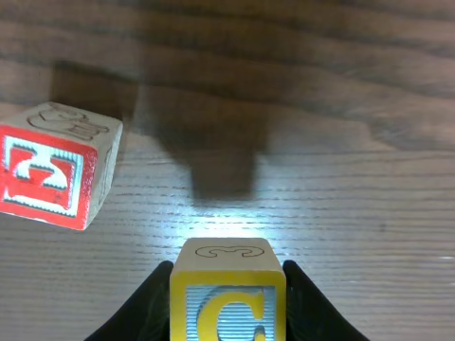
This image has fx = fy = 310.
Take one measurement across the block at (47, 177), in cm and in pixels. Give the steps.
Actual size ≈ 4.1 cm
Endpoints: (38, 219), (65, 105)
Apparent size = √((65 - 38)² + (219 - 105)²) = 117 px
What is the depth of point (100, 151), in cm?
9.3
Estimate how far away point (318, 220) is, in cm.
13.4
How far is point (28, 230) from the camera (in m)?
0.134
